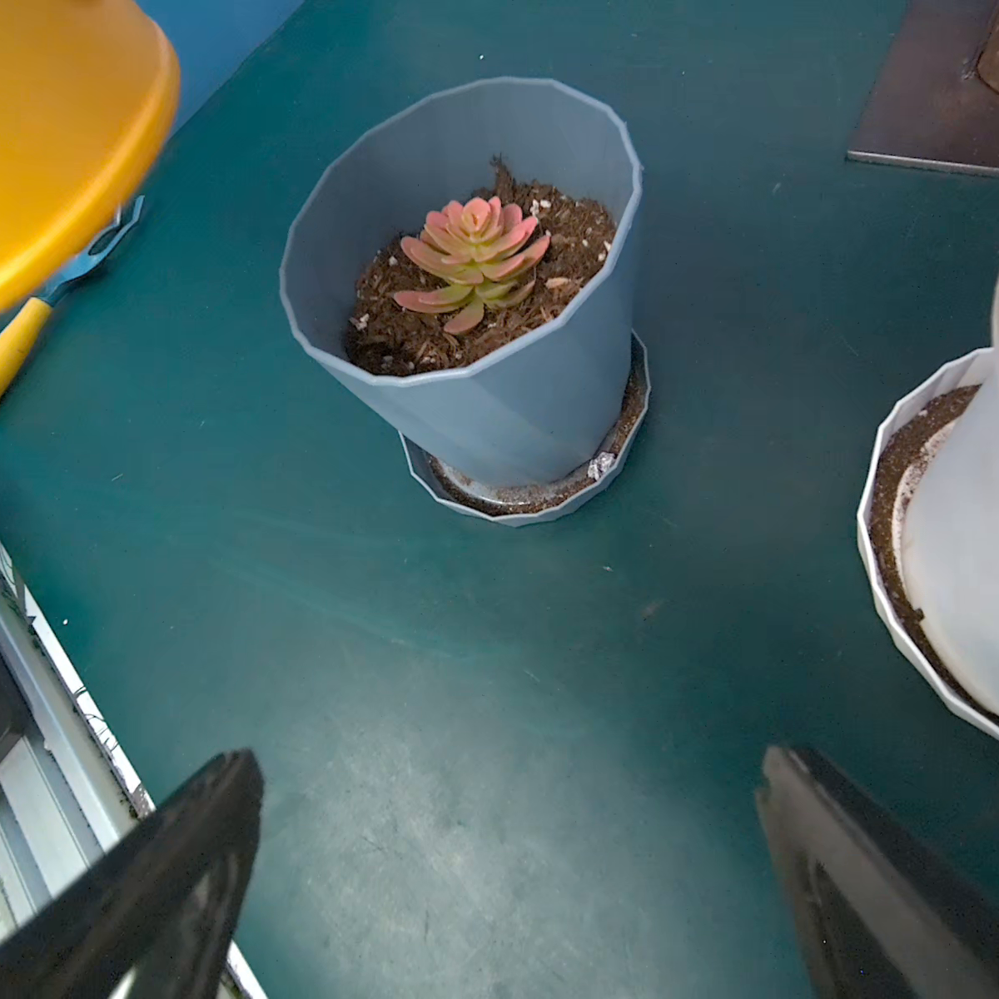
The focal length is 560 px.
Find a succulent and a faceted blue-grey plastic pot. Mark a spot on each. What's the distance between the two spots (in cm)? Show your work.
Succulent: pixel (469, 251), depth ~ 23.3 cm
Faceted blue-grey plastic pot: pixel (514, 418), depth ~ 20.9 cm
Offset across the image ~ 6.9 cm
Depth offset = 23.3 - 20.9 = 2.4 cm
Total distance = sqrt(offset across the image**2 + depth offset**2) = sqrt(6.9**2 + 2.4**2) = 7.3 cm
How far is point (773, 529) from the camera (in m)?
0.257
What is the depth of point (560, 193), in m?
0.249
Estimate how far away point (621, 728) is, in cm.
24.0
